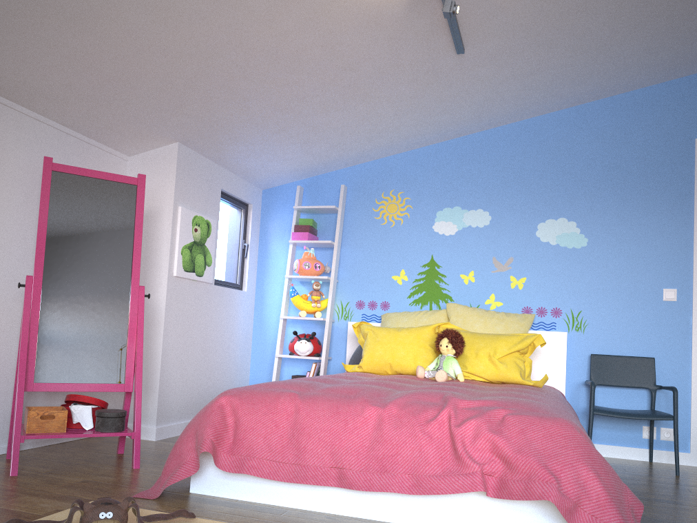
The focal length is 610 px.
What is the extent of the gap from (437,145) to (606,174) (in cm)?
120

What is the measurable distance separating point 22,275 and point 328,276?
2193 mm

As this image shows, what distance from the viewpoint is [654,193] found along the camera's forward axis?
411cm

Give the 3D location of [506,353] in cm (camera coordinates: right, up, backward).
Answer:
(93, -55, -358)

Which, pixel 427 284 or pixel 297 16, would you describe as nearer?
pixel 297 16

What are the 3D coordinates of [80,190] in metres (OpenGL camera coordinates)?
(-1.35, 0.36, -3.09)

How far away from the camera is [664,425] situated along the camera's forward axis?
389 cm

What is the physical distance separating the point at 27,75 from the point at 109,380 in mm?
1492

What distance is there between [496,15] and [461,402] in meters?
1.91

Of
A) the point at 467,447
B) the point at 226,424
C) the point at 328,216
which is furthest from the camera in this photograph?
the point at 328,216

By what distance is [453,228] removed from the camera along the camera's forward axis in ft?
14.7

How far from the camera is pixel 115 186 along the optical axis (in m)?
3.19

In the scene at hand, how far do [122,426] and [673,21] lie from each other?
359cm

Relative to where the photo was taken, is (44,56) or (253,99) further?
(253,99)

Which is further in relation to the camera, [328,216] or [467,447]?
[328,216]

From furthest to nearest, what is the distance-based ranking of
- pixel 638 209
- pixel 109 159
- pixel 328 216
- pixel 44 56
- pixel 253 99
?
pixel 328 216 > pixel 638 209 > pixel 109 159 > pixel 253 99 > pixel 44 56

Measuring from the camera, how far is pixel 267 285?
4875 mm

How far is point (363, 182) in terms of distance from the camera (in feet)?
15.6

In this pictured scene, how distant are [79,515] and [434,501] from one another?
126 centimetres

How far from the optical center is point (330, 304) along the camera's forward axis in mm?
4452

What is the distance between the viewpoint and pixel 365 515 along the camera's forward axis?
2.27 m

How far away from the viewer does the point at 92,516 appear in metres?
1.82

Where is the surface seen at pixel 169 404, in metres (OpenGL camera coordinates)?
(-1.12, -0.89, -3.77)
